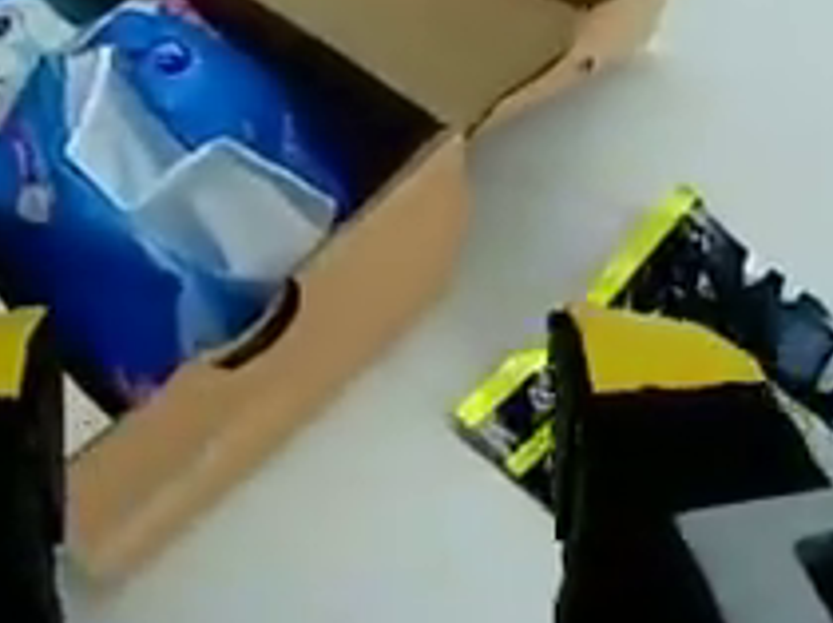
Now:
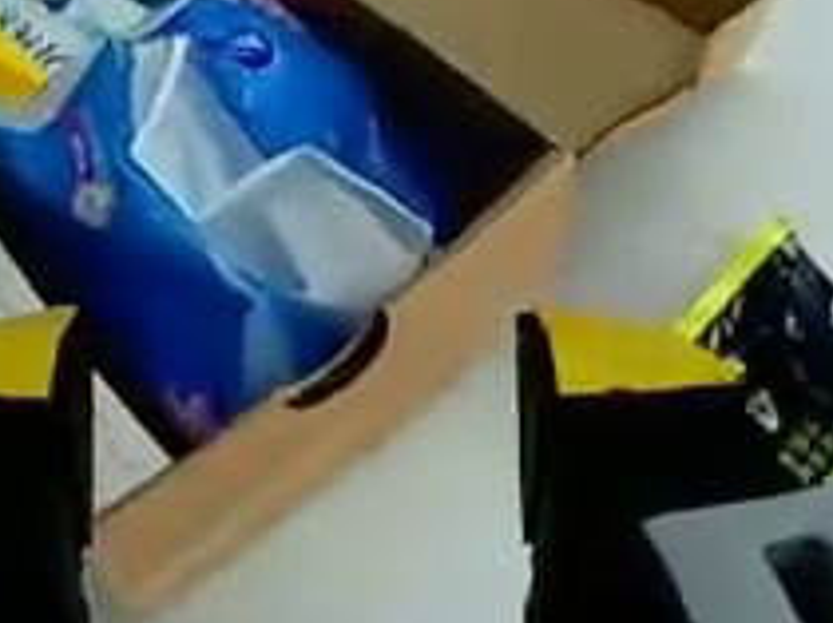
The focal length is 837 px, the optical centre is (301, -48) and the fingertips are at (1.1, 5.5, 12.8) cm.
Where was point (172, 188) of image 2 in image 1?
[106, 184]
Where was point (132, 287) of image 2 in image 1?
[75, 275]
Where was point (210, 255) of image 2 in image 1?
[141, 240]
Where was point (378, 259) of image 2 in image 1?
[289, 234]
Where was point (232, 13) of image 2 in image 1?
[153, 25]
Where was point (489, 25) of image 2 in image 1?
[389, 22]
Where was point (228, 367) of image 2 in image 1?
[167, 343]
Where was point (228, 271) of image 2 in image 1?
[157, 254]
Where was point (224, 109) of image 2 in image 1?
[148, 110]
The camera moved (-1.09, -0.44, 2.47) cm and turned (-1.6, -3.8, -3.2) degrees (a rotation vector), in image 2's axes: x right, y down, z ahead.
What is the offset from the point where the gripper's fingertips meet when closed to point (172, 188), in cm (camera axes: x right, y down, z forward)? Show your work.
Same point in image 1: (106, 184)
Lens distortion: small
With the camera's turn undone = (106, 184) rotated by (1.6, 3.8, 3.2) degrees = (153, 147)
Shift in y = 147 - 188 = -41 px
Pixels from centre = 147 - (-48) = 195 px
Depth = (focal length · move down - pixels from centre · move ahead) / shift = (837 · (-0.44) - 195 · 2.47) / (-41) = (-368.28 - 481.65) / (-41) = -849.93 / (-41) = 20.7 cm
Right of the camera ≈ -3.3 cm
Down from the camera ≈ 6.1 cm
Offset = (right, down, depth) - fingertips = (-3.3, 6.1, 20.7) - (1.1, 5.5, 12.8) = (-4.4, 0.6, 7.9) cm
Between the fingers? no
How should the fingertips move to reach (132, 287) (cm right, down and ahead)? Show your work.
Same point in image 1: (75, 275)
Lens distortion: significant, but it mostly cancels in the depth
With the camera's turn undone = (75, 275) rotated by (1.6, 3.8, 3.2) degrees = (119, 232)
Shift in y = 232 - 287 = -55 px
Pixels from centre = 232 - (-48) = 280 px
Depth = (focal length · move down - pixels from centre · move ahead) / shift = (837 · (-0.44) - 280 · 2.47) / (-55) = (-368.28 - 691.6) / (-55) = -1059.88 / (-55) = 19.3 cm
Right of the camera ≈ -4.2 cm
Down from the camera ≈ 8.3 cm
Offset = (right, down, depth) - fingertips = (-4.2, 8.3, 19.3) - (1.1, 5.5, 12.8) = (-5.3, 2.8, 6.5) cm
Between the fingers? no
